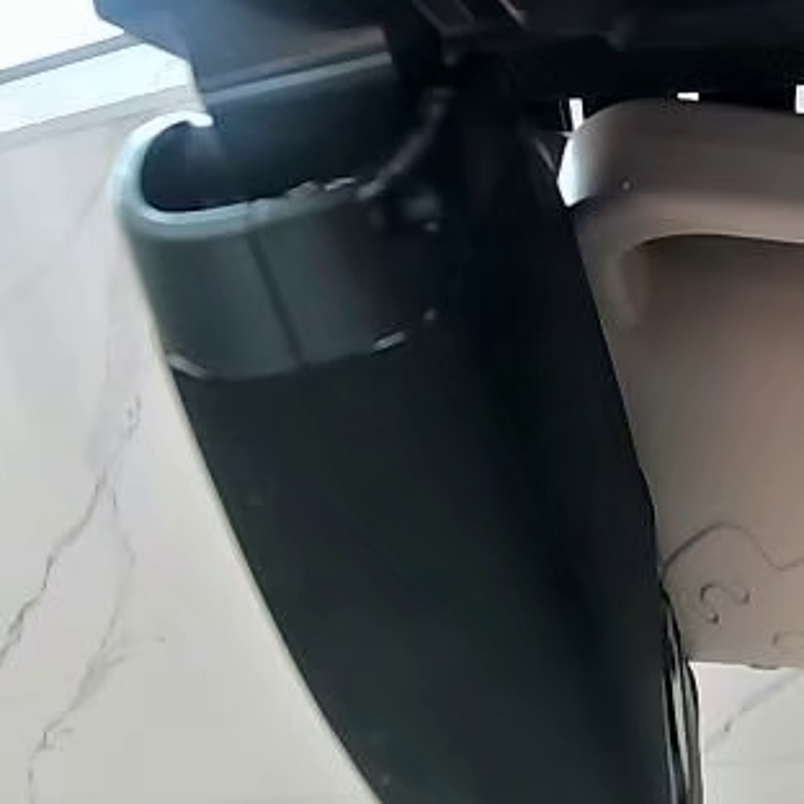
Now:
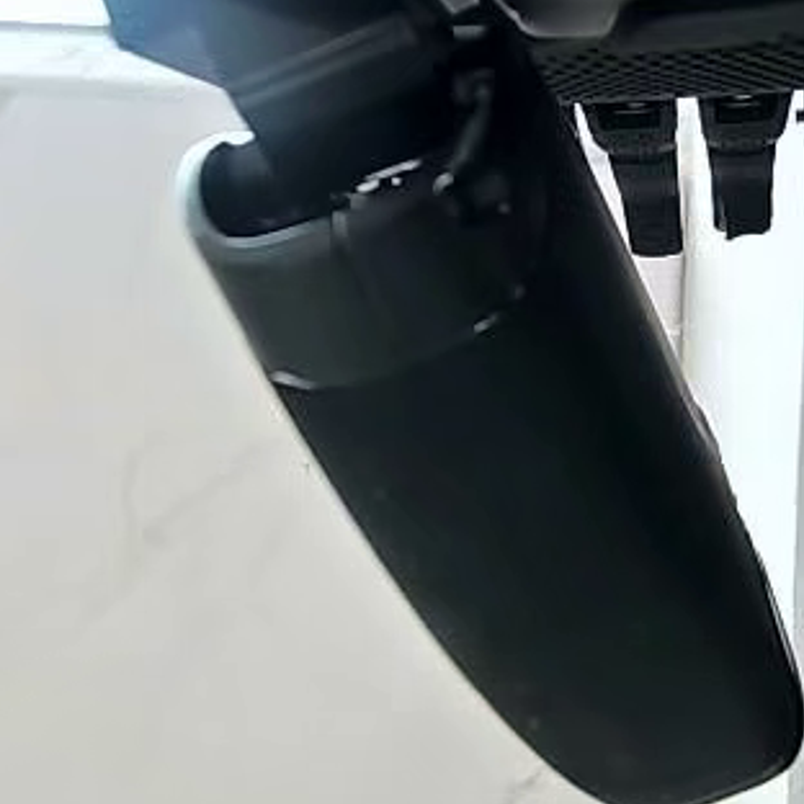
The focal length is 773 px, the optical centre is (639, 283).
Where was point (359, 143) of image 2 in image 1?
on the gripper
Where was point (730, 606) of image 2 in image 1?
on the gripper
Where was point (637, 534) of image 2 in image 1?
on the gripper
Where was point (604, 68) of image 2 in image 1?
on the gripper
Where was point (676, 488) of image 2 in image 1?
on the gripper
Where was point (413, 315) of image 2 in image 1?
on the gripper
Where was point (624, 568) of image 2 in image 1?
on the gripper
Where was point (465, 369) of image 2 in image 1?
on the gripper
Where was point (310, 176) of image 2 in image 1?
on the gripper
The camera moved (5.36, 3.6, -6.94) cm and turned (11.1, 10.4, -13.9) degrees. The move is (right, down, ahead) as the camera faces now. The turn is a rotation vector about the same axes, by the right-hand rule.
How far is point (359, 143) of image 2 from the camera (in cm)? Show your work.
In image 1: it moves with the camera, so can't triangulate
Depth by eye ~ 6.1 cm
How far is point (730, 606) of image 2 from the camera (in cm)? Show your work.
In image 1: it moves with the camera, so can't triangulate
Depth by eye ~ 8.3 cm
